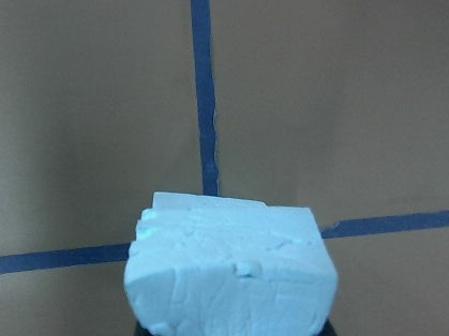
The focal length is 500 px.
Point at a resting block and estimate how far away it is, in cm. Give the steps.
Position in the image: (229, 278)
Opposite edges: (128, 299), (326, 316)
Span in pixels = sqrt((326 - 128)**2 + (316 - 299)**2) = 199 px
Real span ~ 5.5 cm
Distance from the camera = focal length * real span / span in pixels = 500 * 5.5 / 199 = 13.8 cm
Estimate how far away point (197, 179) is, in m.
0.276
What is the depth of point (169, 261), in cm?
14.1
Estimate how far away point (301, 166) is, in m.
0.278
